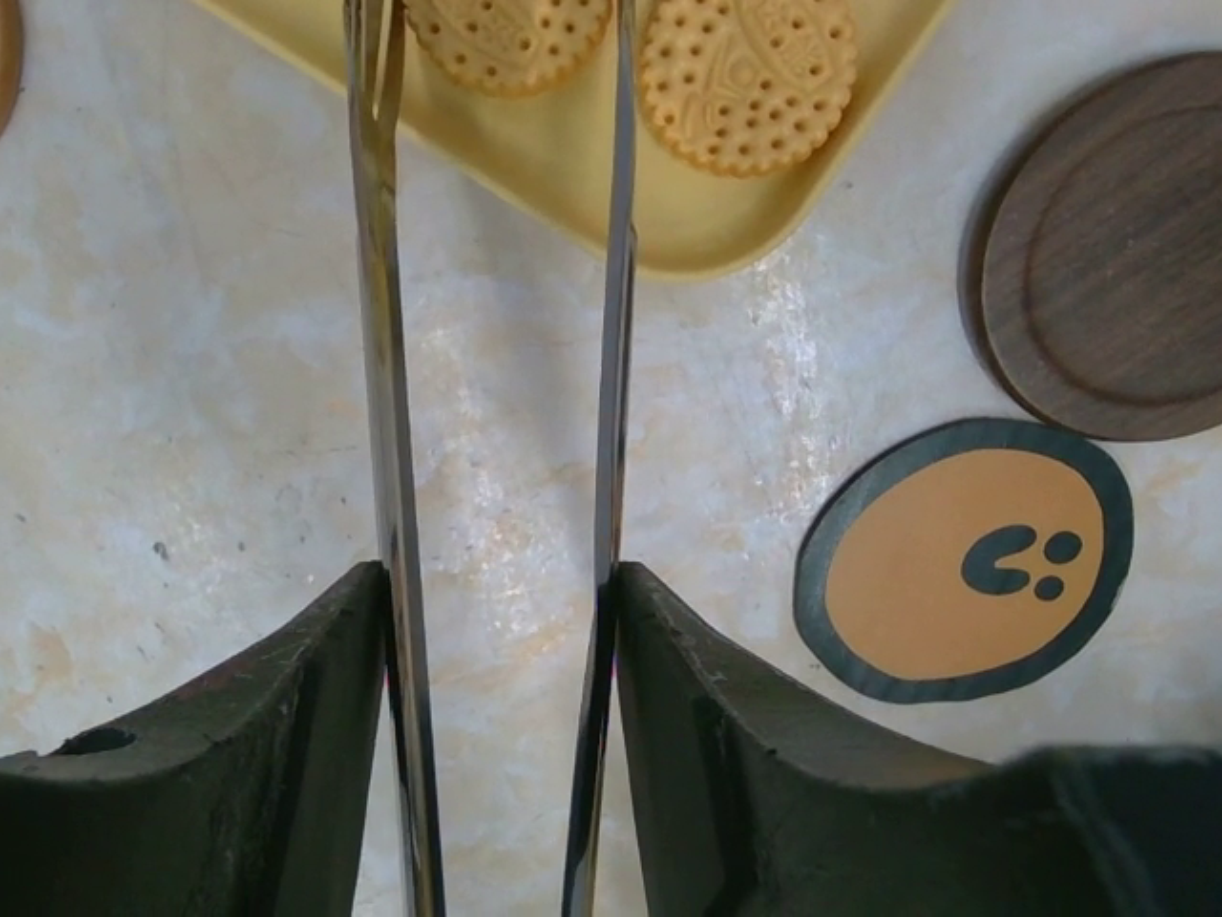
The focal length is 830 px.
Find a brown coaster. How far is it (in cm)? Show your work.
Location: (1150, 253)
Edges: (1149, 65), (1149, 438)
Apparent span = 438 - 65 = 373 px
Physical span ~ 8.8 cm
Depth = focal length * physical span / apparent span = 830 * 8.8 / 373 = 19.6 cm
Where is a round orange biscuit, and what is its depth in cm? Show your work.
Location: (745, 58)
Edges: (642, 88), (850, 88)
Apparent span = 850 - 642 = 208 px
Physical span ~ 4.6 cm
Depth = focal length * physical span / apparent span = 830 * 4.6 / 208 = 18.4 cm
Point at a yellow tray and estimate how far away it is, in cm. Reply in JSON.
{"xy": [531, 144], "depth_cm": 20.1}
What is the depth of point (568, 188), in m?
0.20
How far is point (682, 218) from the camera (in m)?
0.20
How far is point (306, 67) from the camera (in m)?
0.19
